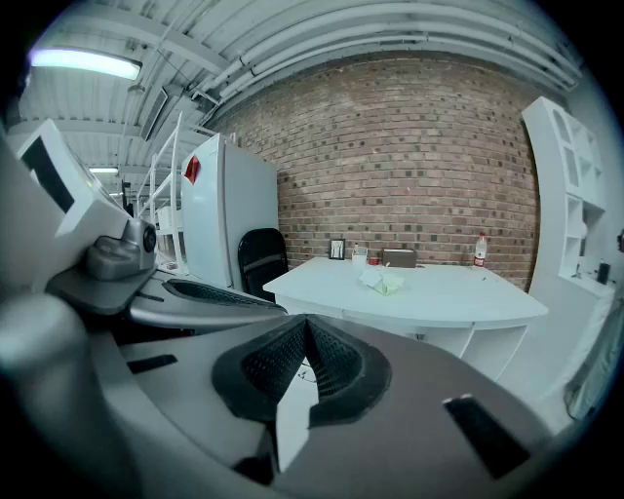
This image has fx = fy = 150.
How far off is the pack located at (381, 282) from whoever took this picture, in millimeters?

508 millimeters

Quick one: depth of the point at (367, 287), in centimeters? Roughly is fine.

58 centimeters

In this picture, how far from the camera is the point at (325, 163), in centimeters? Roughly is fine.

99 centimeters

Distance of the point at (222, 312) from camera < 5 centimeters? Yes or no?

no

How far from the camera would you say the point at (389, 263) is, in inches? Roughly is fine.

32 inches

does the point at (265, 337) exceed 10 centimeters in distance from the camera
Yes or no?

no

